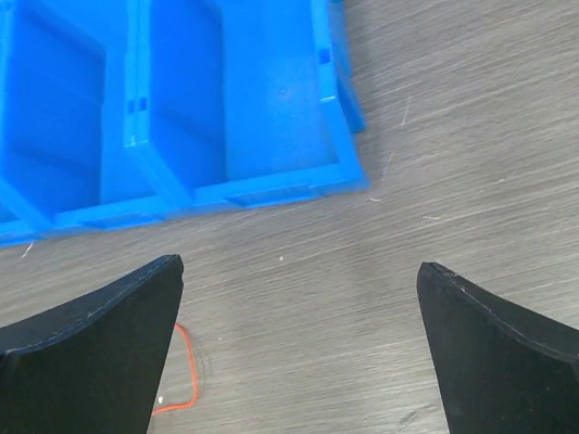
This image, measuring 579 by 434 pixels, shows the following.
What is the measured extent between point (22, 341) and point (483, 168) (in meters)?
0.325

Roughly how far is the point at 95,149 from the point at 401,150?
320mm

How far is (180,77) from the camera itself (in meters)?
0.358

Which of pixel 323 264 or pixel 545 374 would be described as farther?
pixel 323 264

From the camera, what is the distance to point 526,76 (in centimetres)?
32.8

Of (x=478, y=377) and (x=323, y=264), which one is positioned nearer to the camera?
(x=478, y=377)

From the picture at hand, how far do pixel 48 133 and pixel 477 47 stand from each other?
1.293ft

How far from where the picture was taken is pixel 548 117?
1.039 feet

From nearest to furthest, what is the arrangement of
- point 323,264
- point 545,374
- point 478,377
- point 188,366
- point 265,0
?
point 545,374, point 478,377, point 323,264, point 188,366, point 265,0

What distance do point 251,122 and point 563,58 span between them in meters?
0.266

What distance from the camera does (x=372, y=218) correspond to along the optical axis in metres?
0.351

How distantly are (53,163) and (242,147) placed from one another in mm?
181

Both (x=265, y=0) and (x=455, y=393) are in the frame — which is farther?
(x=265, y=0)

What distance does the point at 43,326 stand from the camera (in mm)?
88

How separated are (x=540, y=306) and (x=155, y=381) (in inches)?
10.87

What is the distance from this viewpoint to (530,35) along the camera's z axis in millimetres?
332

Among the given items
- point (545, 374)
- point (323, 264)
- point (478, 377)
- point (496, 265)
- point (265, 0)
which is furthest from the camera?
point (265, 0)

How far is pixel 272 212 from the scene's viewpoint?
1.264 feet

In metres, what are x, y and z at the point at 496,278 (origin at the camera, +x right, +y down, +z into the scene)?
(0.154, 0.046, 0.308)

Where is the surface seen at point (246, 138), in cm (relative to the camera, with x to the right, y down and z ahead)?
(-4.1, -7.5, 40.7)

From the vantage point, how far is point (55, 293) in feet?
1.508

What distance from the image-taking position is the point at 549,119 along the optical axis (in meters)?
0.316

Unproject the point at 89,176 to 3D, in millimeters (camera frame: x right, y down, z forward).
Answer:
(-208, -42, 450)
